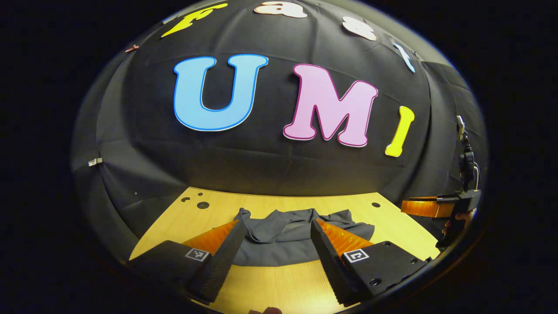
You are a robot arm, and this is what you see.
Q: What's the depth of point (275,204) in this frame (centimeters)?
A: 56.3 cm
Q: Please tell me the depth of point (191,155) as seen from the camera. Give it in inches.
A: 18.7 in
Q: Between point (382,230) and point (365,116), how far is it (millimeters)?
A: 524 mm
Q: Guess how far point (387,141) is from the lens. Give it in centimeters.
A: 50.5 cm
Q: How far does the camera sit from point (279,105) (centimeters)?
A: 42.3 cm
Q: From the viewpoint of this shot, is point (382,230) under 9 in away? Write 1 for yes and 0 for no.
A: 0
